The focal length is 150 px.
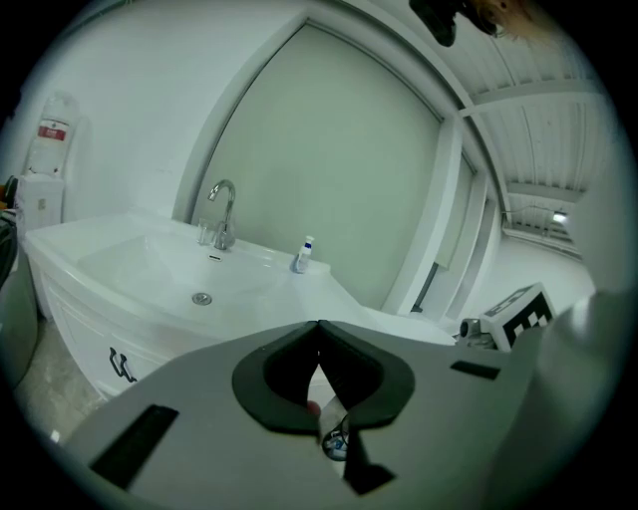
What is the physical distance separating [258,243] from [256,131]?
23.77 inches

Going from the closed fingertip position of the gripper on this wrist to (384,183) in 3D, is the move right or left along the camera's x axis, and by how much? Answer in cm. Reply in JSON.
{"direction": "right", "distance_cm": 46.4}

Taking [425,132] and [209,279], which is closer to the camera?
[209,279]

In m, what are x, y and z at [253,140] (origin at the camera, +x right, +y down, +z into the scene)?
(-0.329, -0.580, 0.636)

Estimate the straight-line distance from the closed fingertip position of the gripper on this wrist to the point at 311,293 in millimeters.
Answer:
412

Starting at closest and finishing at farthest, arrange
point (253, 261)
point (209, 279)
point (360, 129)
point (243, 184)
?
point (209, 279) → point (253, 261) → point (243, 184) → point (360, 129)

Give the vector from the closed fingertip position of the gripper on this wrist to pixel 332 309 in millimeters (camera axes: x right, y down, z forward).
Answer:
(37, 116, 323)

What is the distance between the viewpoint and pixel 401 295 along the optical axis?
1178 millimetres

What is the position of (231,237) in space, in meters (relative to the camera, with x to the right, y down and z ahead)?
(-0.326, -0.059, 0.527)

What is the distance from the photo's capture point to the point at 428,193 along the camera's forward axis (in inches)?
44.60

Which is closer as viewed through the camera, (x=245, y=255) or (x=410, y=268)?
(x=245, y=255)

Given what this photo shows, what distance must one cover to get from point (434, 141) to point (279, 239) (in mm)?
1682

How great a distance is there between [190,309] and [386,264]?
1.25 meters

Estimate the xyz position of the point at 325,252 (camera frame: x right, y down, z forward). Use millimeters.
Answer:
(51, -2, 947)

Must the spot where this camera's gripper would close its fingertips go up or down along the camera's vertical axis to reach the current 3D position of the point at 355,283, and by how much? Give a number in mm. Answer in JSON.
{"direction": "down", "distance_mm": 179}

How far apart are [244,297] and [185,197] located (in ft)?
1.79

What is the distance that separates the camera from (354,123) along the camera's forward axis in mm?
769

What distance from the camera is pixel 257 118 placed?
60.3 centimetres

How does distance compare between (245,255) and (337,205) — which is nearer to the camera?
(245,255)

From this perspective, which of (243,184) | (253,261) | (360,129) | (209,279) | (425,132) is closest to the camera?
(209,279)

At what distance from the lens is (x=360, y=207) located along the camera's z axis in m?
0.94

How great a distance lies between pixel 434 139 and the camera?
102.5 centimetres

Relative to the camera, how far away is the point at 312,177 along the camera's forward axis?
791 millimetres

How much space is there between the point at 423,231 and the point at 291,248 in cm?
110.3

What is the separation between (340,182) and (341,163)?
117 millimetres

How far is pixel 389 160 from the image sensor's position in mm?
922

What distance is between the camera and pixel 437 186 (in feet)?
3.49
